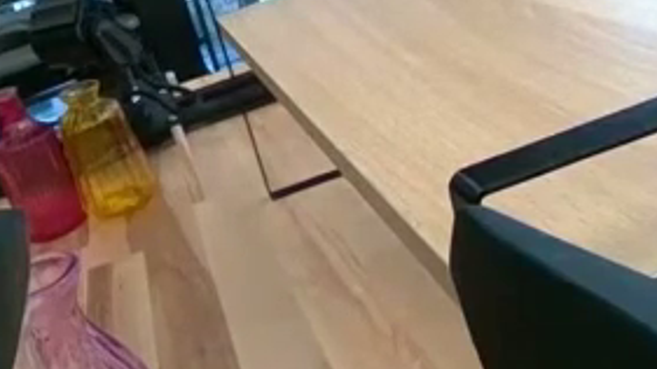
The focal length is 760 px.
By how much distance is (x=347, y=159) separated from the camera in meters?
0.260

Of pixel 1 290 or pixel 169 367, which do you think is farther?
pixel 169 367

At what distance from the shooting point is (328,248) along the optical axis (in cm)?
50.3

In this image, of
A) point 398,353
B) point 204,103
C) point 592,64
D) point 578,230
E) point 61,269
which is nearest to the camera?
point 578,230

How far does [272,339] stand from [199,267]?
4.27 inches

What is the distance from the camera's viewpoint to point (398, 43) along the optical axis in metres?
0.358

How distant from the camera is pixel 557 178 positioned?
214mm

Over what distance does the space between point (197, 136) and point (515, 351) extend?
66.9cm

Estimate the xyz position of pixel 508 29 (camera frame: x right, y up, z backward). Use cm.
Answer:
(7.3, 6.6, -33.4)

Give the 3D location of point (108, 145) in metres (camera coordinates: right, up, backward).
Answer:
(-0.181, 0.031, -0.605)

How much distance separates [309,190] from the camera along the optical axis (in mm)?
581

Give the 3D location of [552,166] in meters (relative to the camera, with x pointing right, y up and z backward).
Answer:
(0.041, 0.004, -0.155)

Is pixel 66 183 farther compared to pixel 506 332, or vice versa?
pixel 66 183

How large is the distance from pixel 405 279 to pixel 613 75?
213mm

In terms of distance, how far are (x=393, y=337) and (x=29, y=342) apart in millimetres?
232

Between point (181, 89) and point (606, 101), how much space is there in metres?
0.619

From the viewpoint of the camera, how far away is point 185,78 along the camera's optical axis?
1.178m

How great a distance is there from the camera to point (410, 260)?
0.468 meters

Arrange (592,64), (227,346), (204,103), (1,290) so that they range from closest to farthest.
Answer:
(1,290)
(592,64)
(227,346)
(204,103)

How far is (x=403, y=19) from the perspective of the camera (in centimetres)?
39.1

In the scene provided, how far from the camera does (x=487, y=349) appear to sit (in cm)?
10.5

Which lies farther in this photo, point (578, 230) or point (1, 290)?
point (578, 230)

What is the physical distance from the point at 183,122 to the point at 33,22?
7.36 inches
